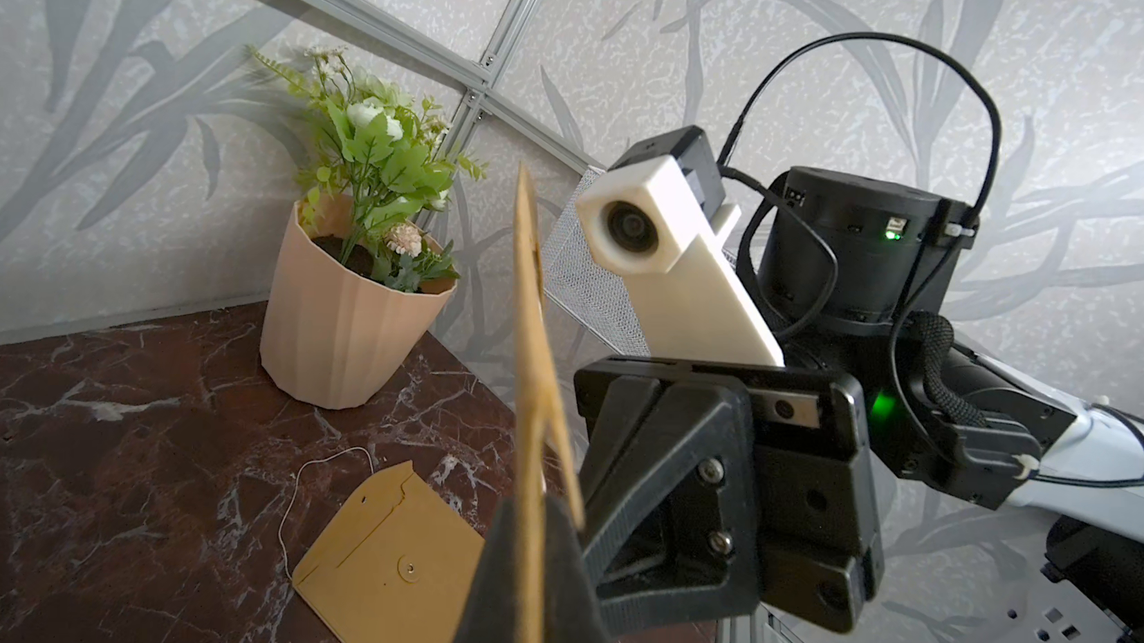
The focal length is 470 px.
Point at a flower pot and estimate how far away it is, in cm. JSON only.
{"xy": [343, 328], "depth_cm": 48.7}
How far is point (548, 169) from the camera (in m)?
0.78
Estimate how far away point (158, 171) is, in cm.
48.4
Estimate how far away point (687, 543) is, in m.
0.15
